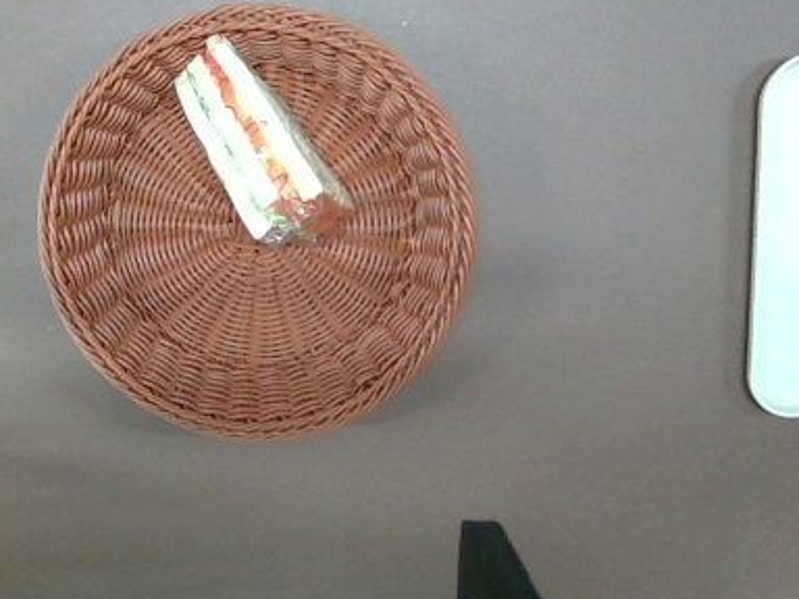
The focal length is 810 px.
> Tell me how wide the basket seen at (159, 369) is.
29.0 cm
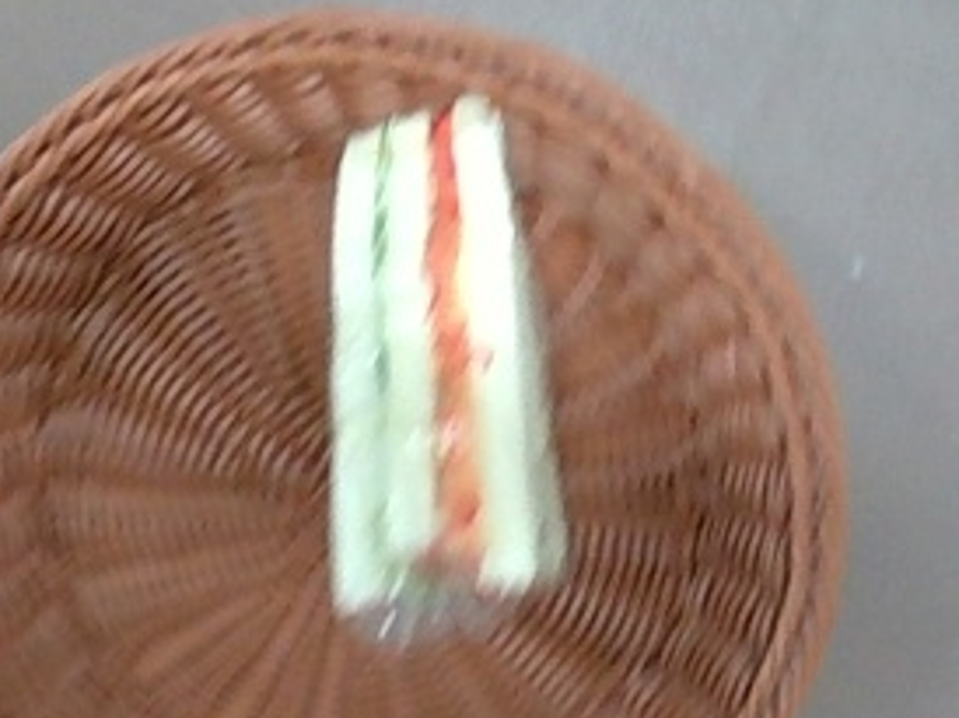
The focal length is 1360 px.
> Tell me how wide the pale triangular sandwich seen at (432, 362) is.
5.5 cm
